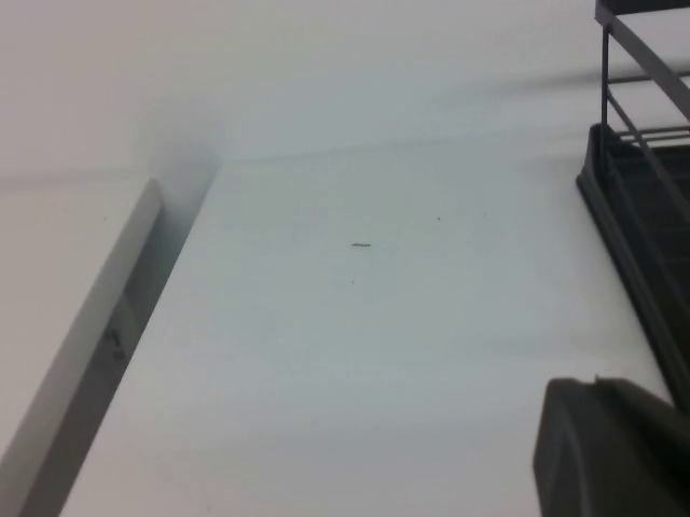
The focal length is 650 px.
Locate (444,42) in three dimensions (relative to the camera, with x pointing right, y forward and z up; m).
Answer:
(0.082, 0.523, 0.184)

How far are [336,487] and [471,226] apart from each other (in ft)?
0.77

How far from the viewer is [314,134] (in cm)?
57.9

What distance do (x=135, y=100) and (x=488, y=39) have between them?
0.30m

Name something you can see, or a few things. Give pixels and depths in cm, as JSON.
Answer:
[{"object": "grey strip", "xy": [86, 357], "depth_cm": 45.3}, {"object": "rack", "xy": [637, 214], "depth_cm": 40.3}]

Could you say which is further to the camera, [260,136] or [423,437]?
[260,136]

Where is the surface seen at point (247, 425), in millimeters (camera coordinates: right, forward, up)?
(-49, 344, -80)

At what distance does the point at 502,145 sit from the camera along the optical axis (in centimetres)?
57.0

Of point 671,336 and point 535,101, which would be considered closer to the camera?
point 671,336

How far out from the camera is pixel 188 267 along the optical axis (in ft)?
1.54

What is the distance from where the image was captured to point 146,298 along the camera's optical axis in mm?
625

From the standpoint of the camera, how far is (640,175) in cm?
47.5

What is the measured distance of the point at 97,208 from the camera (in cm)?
57.4

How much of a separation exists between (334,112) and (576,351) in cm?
30.4

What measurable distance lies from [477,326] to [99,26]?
0.39 m

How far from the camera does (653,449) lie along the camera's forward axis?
8.8 centimetres

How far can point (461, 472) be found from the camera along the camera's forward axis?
307 millimetres
